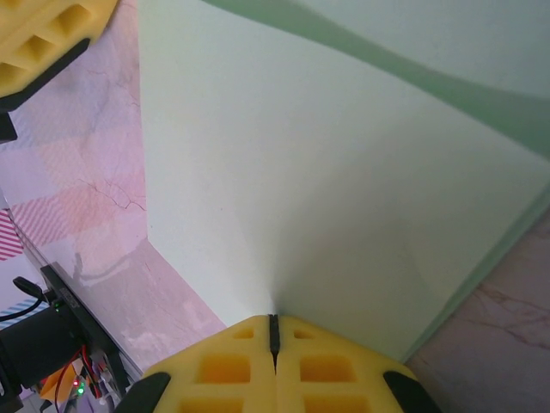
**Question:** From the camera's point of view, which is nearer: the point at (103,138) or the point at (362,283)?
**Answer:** The point at (362,283), by the look of it.

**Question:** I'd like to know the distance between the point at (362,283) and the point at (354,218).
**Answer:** They're about 0.6 inches apart.

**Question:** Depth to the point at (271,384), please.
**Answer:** Depth: 2.3 inches.

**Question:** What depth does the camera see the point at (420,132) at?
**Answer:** I'd say 1.9 inches.

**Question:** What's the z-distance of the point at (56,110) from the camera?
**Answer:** The camera is 6.6 inches from the point at (56,110).

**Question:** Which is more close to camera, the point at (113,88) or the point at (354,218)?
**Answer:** I'd say the point at (354,218).

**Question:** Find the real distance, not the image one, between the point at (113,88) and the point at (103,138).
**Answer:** Around 1.2 inches, point to point.

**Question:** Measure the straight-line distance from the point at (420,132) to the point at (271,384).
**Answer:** Just about 1.9 inches.

